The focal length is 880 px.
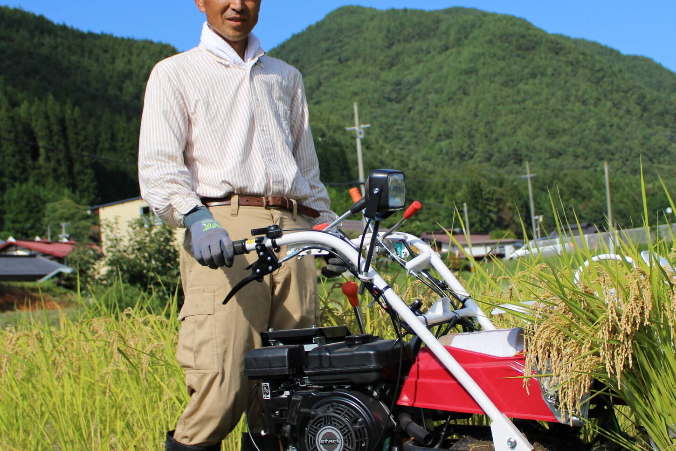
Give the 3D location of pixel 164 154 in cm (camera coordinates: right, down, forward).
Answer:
(-58, -24, 296)

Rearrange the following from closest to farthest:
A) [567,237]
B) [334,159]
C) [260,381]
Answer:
[260,381], [567,237], [334,159]

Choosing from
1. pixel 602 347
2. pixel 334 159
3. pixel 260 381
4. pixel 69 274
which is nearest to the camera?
pixel 602 347

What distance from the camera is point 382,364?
262 cm

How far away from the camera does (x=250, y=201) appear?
3.08 m

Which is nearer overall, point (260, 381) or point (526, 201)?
point (260, 381)

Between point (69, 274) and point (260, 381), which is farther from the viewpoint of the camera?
point (69, 274)

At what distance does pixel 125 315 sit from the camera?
4.80 m

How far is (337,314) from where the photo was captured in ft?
13.3

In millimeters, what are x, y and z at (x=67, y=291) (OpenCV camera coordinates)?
(-1897, 461, 6273)

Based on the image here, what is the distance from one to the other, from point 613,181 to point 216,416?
42.6 metres

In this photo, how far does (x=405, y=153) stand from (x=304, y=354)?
3042 inches

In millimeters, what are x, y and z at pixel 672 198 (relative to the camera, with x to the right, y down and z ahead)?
(1311, -104, 3363)

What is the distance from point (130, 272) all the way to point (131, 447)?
8.78 metres

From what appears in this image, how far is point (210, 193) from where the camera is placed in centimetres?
306

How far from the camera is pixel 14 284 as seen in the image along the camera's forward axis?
46.0m

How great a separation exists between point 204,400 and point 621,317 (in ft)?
4.46

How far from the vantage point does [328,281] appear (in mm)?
7536

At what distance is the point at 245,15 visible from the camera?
316cm

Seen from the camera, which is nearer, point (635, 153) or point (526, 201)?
point (526, 201)

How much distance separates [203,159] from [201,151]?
0.03m

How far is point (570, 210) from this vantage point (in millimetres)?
3478

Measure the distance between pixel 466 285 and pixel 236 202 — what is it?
139 cm
